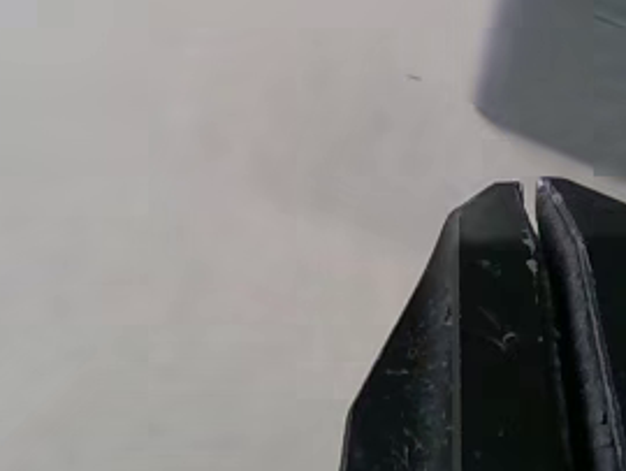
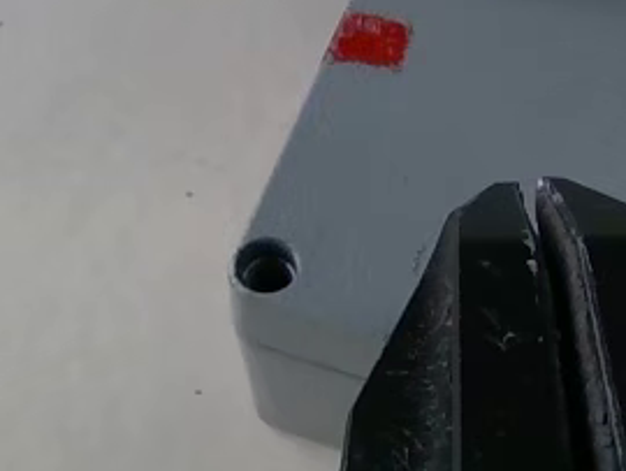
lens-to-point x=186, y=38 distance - 8 in
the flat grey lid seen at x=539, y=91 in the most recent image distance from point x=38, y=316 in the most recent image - 4 in
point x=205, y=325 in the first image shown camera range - 6 in
